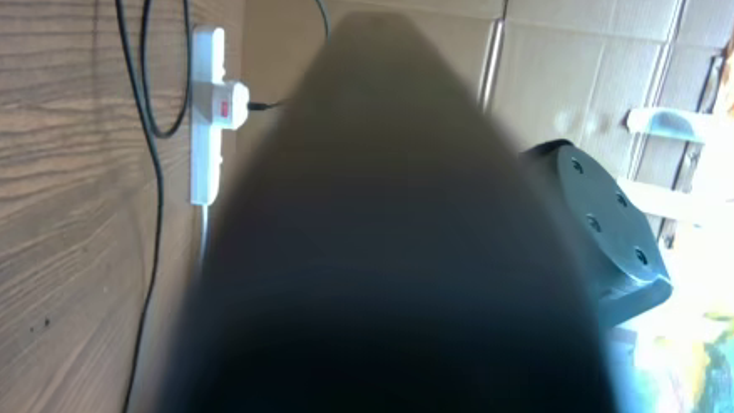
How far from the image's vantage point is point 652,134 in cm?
105.2

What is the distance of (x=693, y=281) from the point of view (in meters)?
1.14

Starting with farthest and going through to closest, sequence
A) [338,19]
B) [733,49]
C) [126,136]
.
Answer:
[733,49] → [338,19] → [126,136]

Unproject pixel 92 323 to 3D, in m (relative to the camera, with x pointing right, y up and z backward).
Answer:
(-0.196, -0.083, -0.370)

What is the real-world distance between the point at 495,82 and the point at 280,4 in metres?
0.41

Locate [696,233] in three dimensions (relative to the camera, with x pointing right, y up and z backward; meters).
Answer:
(0.652, -0.055, -1.111)

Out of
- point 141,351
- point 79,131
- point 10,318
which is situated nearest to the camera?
point 10,318

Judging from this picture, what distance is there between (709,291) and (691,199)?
0.21 m

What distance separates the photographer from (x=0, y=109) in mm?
244

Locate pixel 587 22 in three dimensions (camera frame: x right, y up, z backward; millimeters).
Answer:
(385, 321, -996)

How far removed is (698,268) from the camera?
3.713 feet

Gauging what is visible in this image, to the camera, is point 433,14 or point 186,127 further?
point 433,14

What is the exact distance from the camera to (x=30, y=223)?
0.28 metres

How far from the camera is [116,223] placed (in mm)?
400

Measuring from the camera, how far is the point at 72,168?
12.70 inches

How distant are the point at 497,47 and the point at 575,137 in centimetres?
22.6

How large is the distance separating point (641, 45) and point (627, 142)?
171mm

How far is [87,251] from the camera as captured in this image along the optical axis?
35.5 centimetres

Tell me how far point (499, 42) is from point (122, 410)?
83.8cm

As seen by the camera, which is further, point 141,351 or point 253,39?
point 253,39

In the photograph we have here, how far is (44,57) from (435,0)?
2.605 ft

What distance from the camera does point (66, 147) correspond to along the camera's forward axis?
0.31 m
